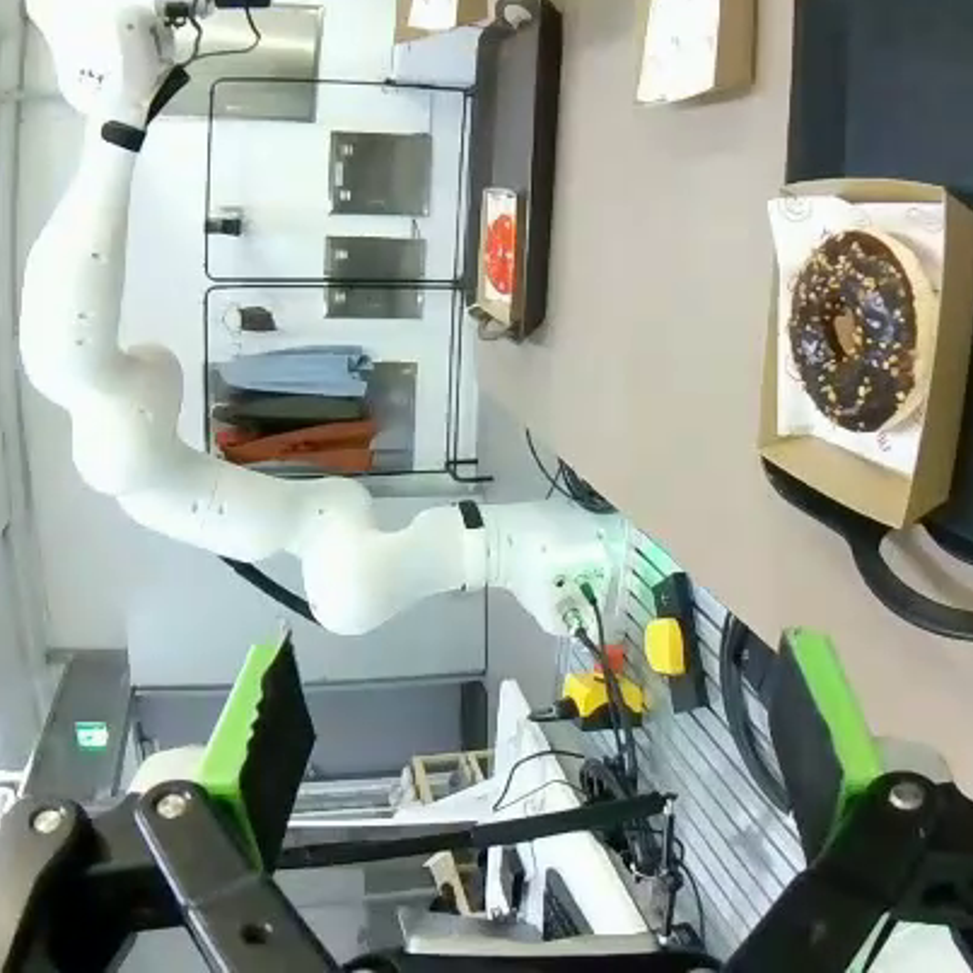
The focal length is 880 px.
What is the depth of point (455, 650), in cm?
465.1
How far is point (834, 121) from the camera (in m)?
0.42
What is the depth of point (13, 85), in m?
3.54
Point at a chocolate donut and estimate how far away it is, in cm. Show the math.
Pixel: (863, 298)
Opposite edges: (860, 232), (860, 430)
Size in the image = 430 - 232 = 198 px
Real size ~ 8.9 cm
Distance = focal length * real size / size in the image = 880 * 8.9 / 198 = 39.6 cm
